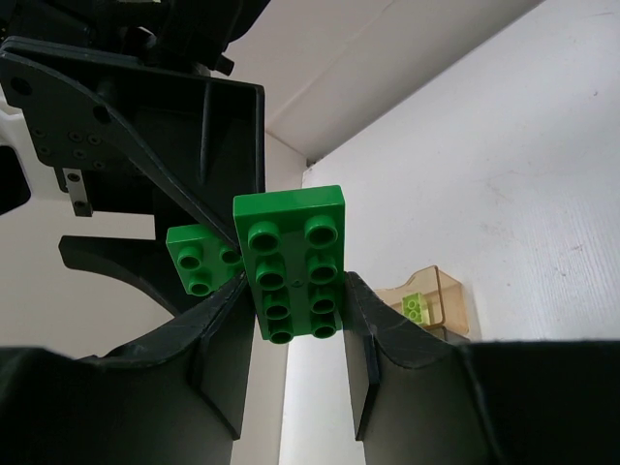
1. Let me check the distance from point (x=328, y=271) to the dark green brick at (x=294, y=254). Answer in centimeters.
1.4 cm.
2. I'm wondering how far point (x=312, y=73) is from point (x=76, y=98). Answer in centimeters.
72.0 cm.
3. Is the dark green brick at (x=294, y=254) farther from the camera than point (x=52, y=277), or is it the other way around?
Point (x=52, y=277).
4. Could you figure out which of point (x=312, y=73) and point (x=76, y=98) is farther away?
Point (x=312, y=73).
5. What is the true 3D distance from point (x=487, y=292) to point (x=221, y=354)? Answer in centimeters.
48.0 cm.
6. Going by depth from the camera, is point (x=487, y=292) the nearer one relative to point (x=328, y=271)?
No.
7. Please tell me the depth of point (x=545, y=126) as seen from the camera. Answer in centimeters.
51.7 cm.
8. Quick one: depth of point (x=221, y=354)? Answer in centimeters.
9.2 cm.
